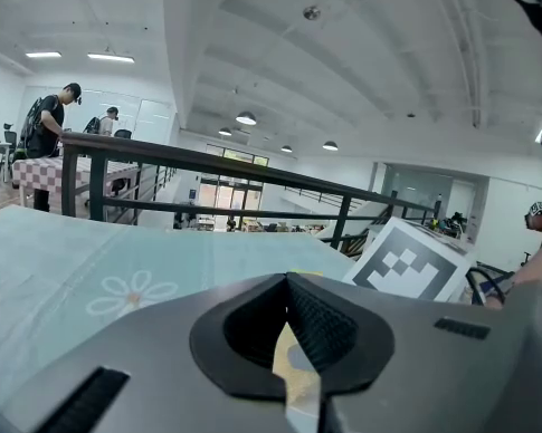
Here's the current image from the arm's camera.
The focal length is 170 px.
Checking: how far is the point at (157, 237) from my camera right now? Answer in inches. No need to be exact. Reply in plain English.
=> In this image, the depth of the point at (157, 237) is roughly 18in.
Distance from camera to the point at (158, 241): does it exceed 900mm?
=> No.
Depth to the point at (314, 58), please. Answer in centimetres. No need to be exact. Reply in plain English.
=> The estimated depth of the point at (314, 58) from the camera is 246cm.
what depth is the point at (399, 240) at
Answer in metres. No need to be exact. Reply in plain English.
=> The distance between the lens and the point at (399, 240) is 0.10m.
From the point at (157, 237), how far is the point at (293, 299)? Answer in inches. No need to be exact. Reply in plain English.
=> A straight line from the point at (157, 237) to the point at (293, 299) would be 19in long.
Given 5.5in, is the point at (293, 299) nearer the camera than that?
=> Yes.
